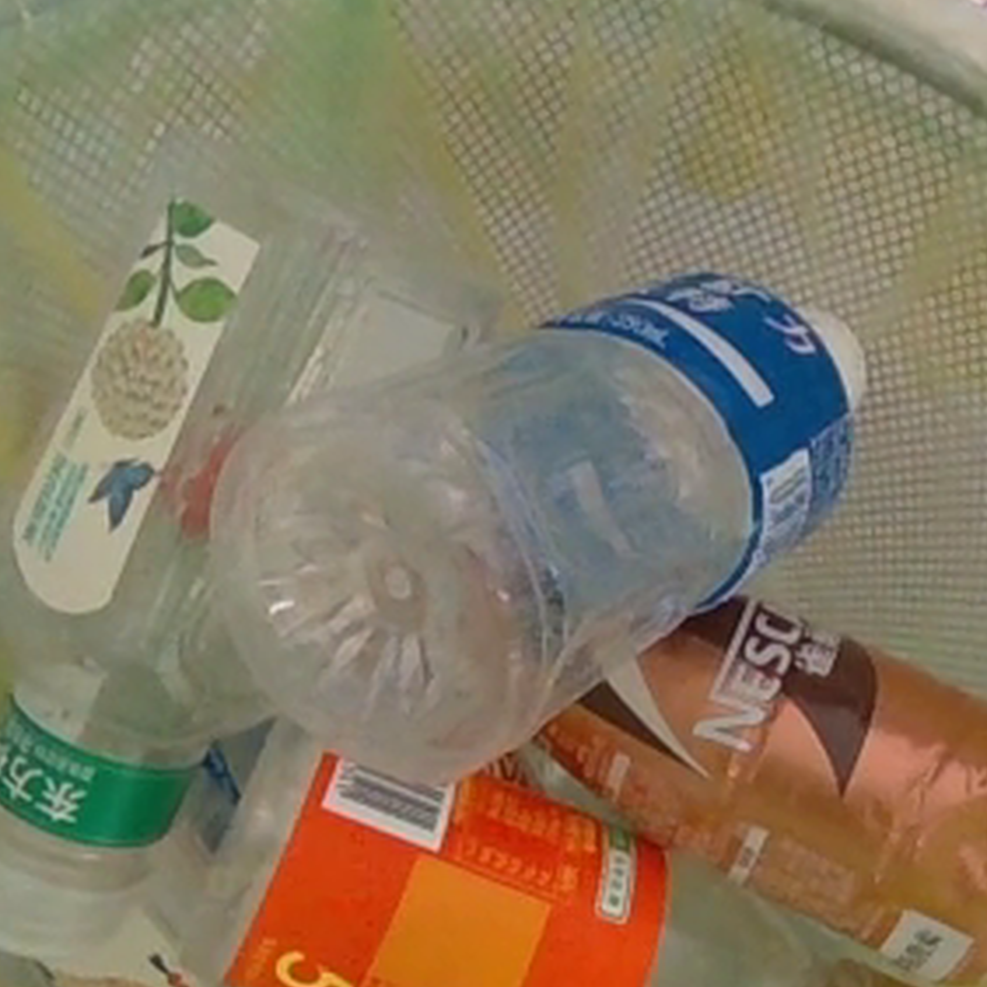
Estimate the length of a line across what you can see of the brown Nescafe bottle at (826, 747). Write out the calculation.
Actual size ≈ 5.3 cm
Edges: (751, 888), (876, 657)
Apparent size = √((876 - 751)² + (888 - 657)²) = 263 px
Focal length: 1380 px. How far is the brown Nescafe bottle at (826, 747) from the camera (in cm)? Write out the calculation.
Distance = focal length × actual size / apparent size = 1380 × 5.3 / 263 = 27.8 cm
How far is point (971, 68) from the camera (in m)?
0.279
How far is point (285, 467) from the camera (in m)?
0.224
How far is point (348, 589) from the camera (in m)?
0.221
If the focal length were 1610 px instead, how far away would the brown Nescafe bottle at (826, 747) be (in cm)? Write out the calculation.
Distance = focal length × actual size / apparent size = 1610 × 5.3 / 263 = 32.4 cm
